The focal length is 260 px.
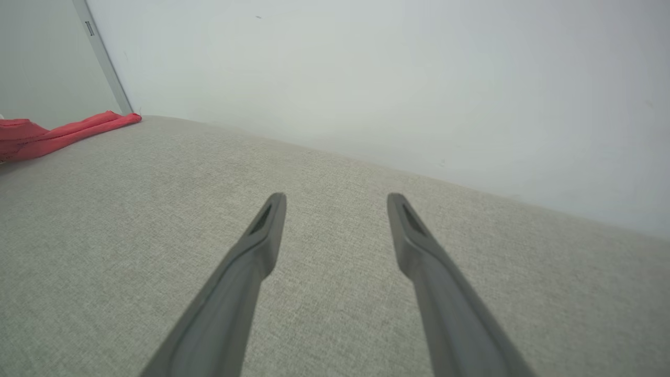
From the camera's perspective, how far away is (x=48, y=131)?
0.381 meters

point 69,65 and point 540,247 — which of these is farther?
point 69,65

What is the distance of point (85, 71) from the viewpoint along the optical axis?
0.719 m

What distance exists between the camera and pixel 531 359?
0.146 metres

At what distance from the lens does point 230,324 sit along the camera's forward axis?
6.2 cm

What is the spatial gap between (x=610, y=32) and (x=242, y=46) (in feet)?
1.920

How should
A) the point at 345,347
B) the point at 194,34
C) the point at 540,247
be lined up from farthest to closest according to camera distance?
the point at 194,34 > the point at 540,247 > the point at 345,347

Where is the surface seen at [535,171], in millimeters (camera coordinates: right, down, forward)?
(323, -21, 400)

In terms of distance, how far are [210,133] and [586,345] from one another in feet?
1.659

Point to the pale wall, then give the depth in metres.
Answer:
[366,78], 0.448 metres

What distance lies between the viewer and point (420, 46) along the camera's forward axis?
1.273ft

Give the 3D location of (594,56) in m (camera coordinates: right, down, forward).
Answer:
(0.330, -0.162, 0.305)

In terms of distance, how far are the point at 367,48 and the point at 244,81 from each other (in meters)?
0.294

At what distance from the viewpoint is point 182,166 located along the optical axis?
12.79 inches

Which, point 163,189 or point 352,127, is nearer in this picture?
point 163,189

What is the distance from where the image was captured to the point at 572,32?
0.304 meters

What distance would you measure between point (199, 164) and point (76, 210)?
131 mm

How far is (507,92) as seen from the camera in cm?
36.7
